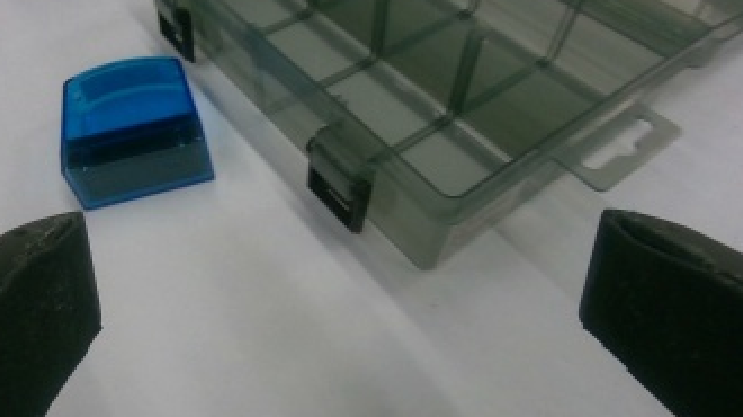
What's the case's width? 49mm
